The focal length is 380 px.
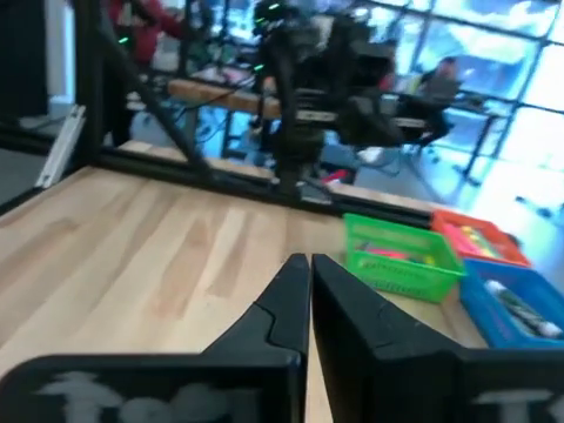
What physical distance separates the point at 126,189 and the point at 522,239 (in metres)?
3.166

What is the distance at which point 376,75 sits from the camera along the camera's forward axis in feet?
1.504

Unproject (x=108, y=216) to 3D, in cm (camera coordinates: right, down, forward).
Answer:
(-24.5, 0.7, 53.9)

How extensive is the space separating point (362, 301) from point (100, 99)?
67.3 cm

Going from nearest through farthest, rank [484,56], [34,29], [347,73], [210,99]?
[347,73]
[210,99]
[34,29]
[484,56]

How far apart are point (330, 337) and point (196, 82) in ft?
5.622

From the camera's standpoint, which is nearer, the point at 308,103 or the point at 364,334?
the point at 364,334

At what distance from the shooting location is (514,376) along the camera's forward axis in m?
0.036

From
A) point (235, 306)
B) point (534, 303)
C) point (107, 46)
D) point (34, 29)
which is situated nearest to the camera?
point (235, 306)

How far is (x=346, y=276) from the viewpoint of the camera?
0.089 metres

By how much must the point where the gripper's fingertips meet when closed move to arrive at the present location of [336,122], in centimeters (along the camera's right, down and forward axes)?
(5.4, -12.2, 34.2)

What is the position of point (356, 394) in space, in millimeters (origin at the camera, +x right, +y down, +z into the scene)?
(13, 33, 68)

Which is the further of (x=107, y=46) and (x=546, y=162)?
(x=546, y=162)

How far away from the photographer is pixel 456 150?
4497 mm

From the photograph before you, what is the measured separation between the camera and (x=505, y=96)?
425.7cm

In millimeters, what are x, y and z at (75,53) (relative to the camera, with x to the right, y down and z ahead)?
(-324, -248, 592)

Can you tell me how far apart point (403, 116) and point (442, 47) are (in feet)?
14.470

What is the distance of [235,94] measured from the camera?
158.7 cm

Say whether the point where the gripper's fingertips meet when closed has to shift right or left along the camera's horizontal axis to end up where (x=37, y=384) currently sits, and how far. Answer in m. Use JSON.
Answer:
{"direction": "left", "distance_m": 0.033}

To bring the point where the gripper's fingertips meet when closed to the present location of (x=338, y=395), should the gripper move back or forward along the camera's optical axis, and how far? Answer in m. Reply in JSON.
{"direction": "back", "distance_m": 0.030}

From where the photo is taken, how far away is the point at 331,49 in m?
0.498

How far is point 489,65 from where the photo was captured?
13.742 feet

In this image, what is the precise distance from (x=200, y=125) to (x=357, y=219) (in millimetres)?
1280

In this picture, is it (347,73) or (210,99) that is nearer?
(347,73)

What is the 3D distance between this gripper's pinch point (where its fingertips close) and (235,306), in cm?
33.2

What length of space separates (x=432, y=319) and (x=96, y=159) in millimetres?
594

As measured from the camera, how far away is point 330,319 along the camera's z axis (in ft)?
0.273
